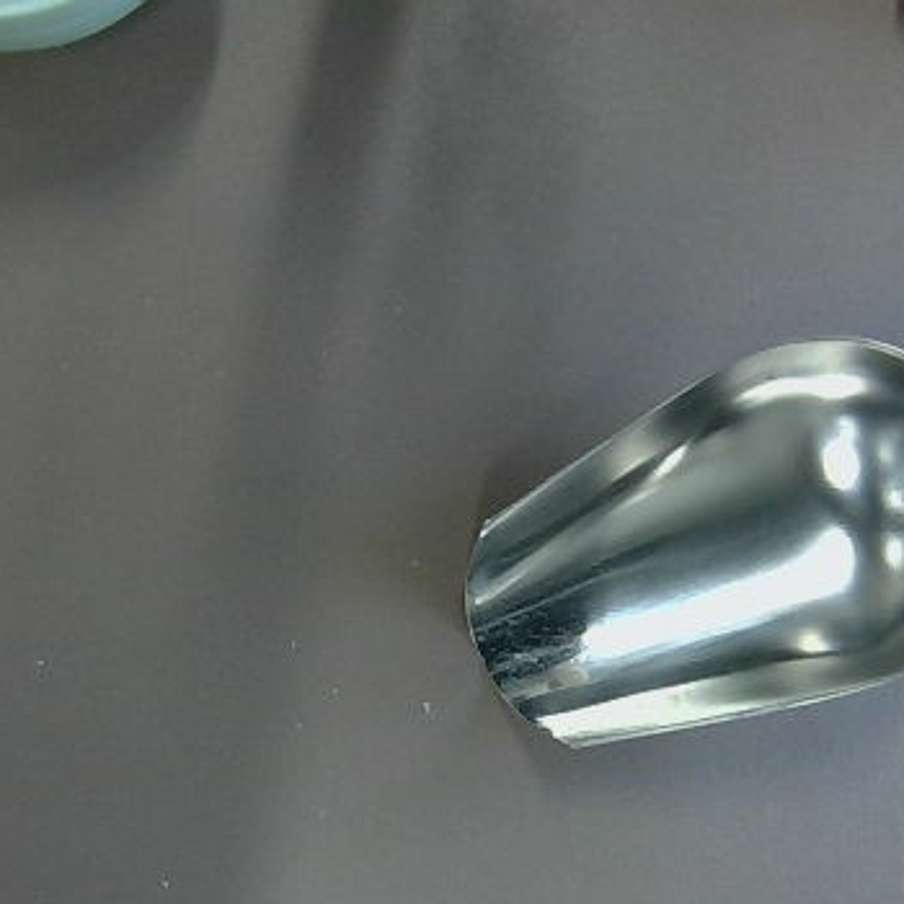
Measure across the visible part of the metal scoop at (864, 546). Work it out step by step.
Actual size ≈ 9.3 cm
Endpoints: (824, 340), (891, 677)
Apparent size = √((891 - 824)² + (677 - 340)²) = 344 px
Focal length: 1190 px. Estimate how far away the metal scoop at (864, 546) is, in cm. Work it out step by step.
Depth = focal length · actual size / apparent size = 1190 · 9.3 / 344 = 32.2 cm
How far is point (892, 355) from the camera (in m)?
0.317
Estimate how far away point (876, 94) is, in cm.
36.9
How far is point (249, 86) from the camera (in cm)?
36.4
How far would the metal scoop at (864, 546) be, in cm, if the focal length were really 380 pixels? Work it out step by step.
Depth = focal length · actual size / apparent size = 380 · 9.3 / 344 = 10.3 cm
